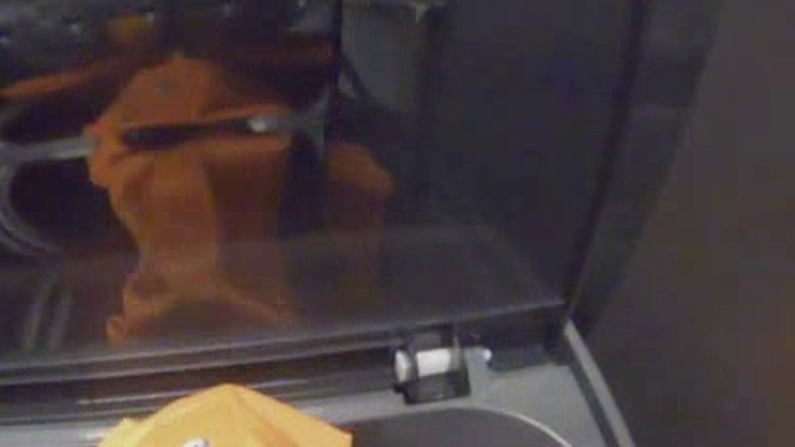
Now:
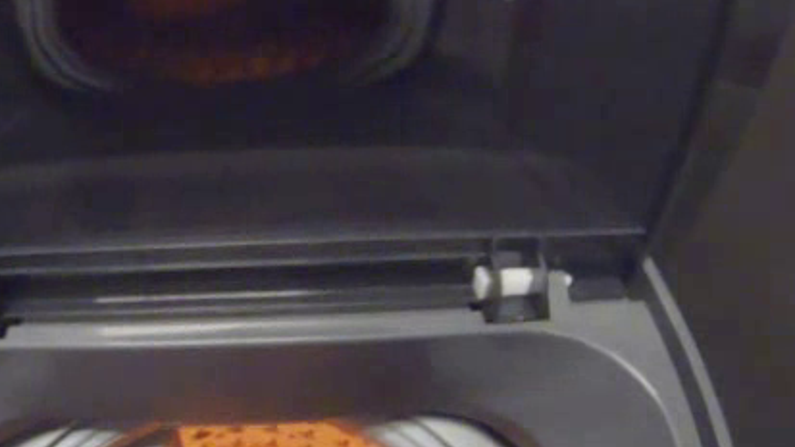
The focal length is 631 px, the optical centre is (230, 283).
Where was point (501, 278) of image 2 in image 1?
[419, 361]
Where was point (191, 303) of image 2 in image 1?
[130, 402]
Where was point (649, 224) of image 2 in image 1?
[566, 293]
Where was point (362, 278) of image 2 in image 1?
[288, 368]
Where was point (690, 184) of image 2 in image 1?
[607, 249]
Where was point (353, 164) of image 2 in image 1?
[263, 272]
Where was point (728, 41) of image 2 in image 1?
[636, 111]
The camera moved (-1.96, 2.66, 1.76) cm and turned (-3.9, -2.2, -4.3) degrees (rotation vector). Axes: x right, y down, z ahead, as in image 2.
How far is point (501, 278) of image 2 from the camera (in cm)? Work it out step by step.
Same point in image 1: (419, 361)
Lens distortion: too large to triangulate
Depth ≈ 22.8 cm
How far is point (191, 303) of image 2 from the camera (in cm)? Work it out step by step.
Same point in image 1: (130, 402)
Lens distortion: too large to triangulate
Depth ≈ 23.7 cm
